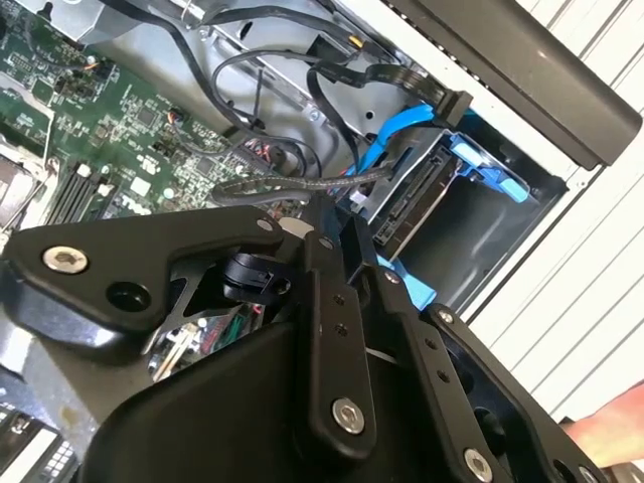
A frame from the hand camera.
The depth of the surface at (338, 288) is 100 millimetres.
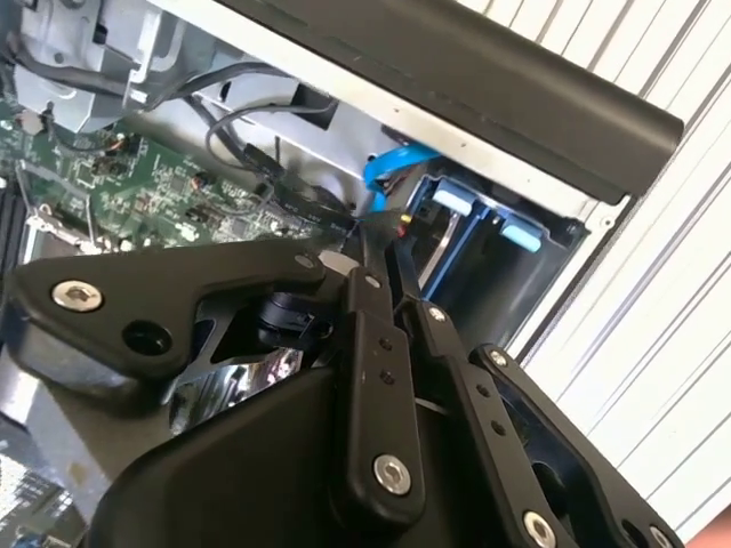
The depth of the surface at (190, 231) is 362 millimetres.
